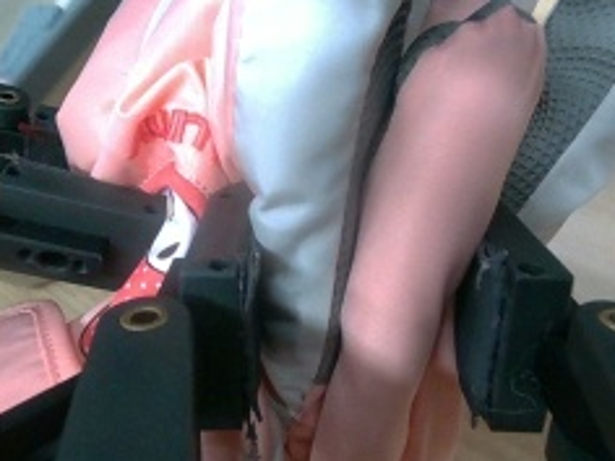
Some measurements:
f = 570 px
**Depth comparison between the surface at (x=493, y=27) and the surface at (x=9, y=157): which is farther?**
The surface at (x=9, y=157).

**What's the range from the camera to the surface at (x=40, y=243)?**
Approx. 9.1 cm.

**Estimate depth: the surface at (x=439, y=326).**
Approx. 8.3 cm.

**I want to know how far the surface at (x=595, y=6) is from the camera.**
Approx. 7.9 cm.

